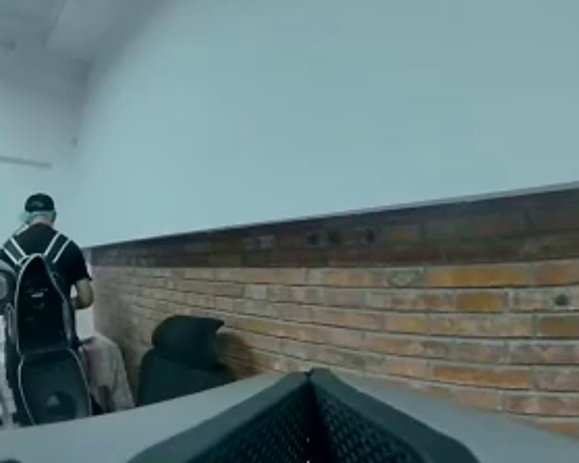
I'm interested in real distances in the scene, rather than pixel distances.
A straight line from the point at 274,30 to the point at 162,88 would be 0.752m long.
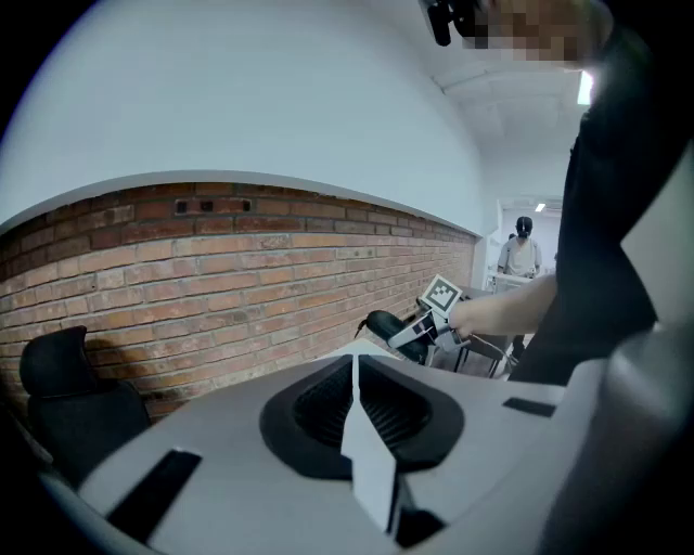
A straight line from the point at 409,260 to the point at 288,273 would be 0.785m long.
